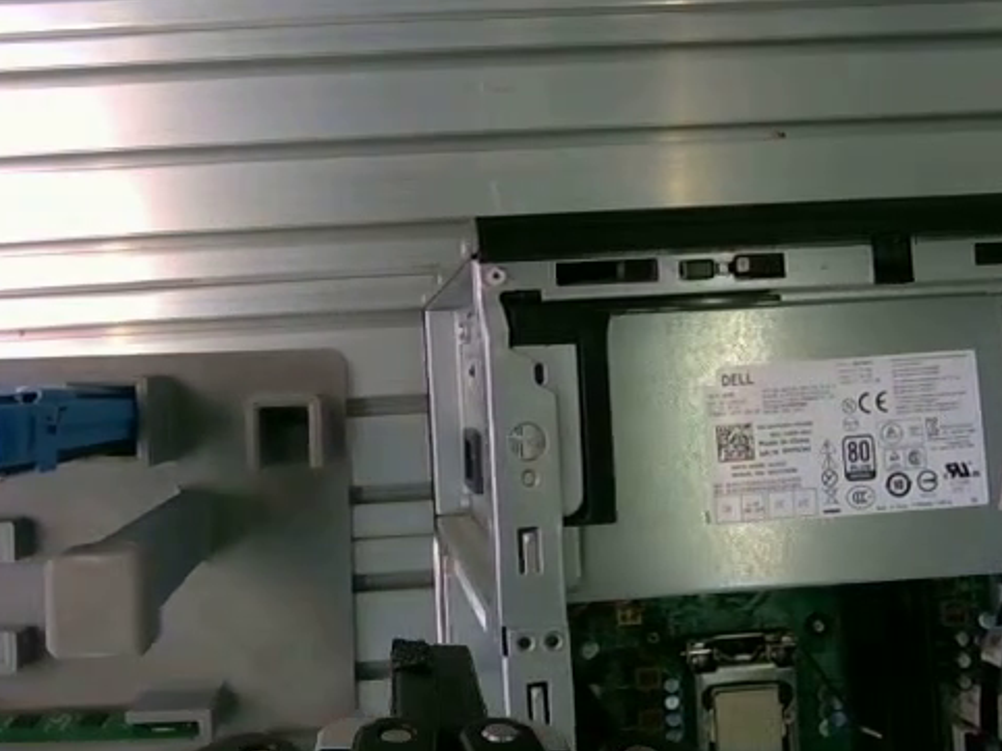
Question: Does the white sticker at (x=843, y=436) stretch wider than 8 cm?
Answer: No

